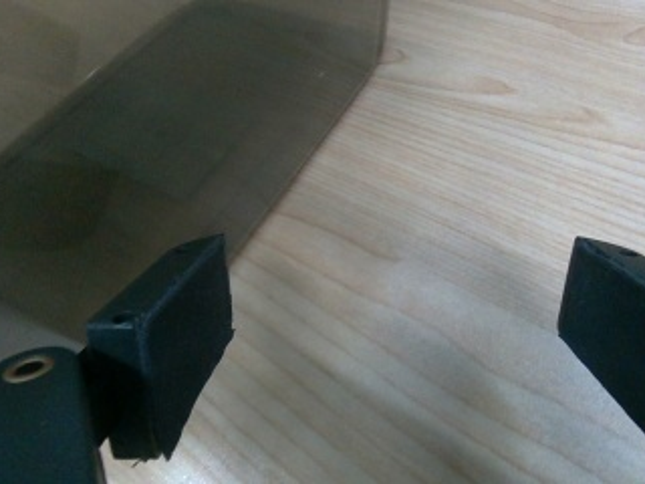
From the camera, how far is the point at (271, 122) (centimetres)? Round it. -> Estimated at 19 centimetres.
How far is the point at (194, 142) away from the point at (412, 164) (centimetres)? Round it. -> About 9 centimetres.
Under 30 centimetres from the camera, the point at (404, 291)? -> yes
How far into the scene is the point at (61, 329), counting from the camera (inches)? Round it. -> I'd estimate 5 inches.
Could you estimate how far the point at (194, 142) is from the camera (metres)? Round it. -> About 0.19 metres from the camera.
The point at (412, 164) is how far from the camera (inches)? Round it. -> I'd estimate 6 inches.
